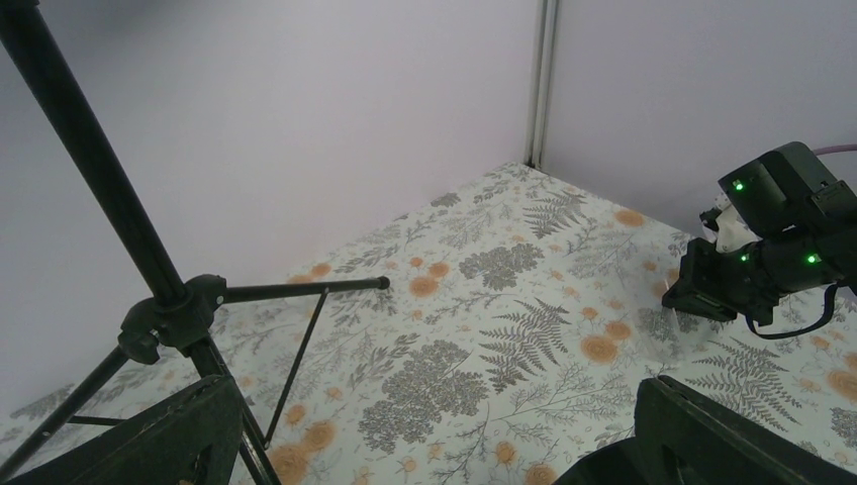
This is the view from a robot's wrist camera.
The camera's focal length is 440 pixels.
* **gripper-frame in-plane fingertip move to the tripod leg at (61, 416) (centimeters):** left by 29, down by 20
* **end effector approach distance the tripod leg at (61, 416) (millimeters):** 175
